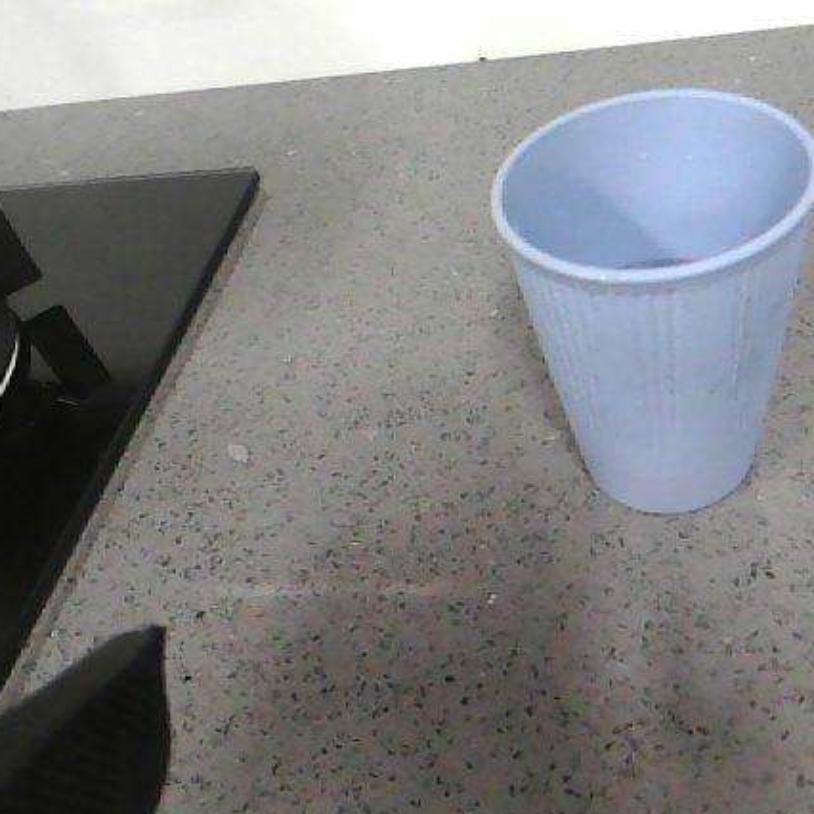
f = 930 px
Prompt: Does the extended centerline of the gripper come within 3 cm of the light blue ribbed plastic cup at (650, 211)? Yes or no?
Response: No

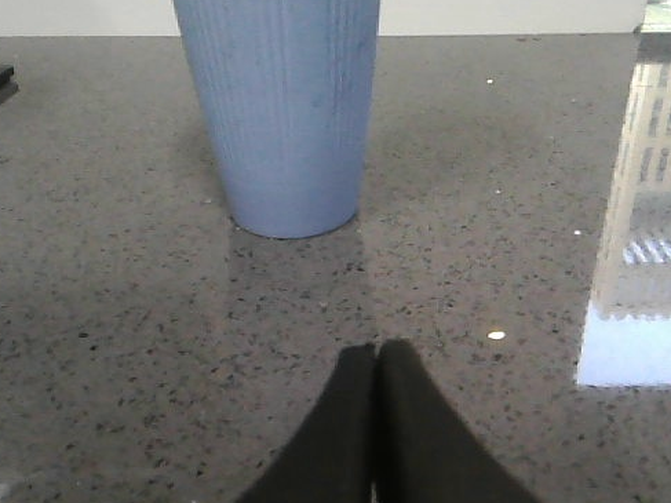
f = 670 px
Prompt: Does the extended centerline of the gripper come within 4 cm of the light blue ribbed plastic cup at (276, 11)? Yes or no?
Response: No

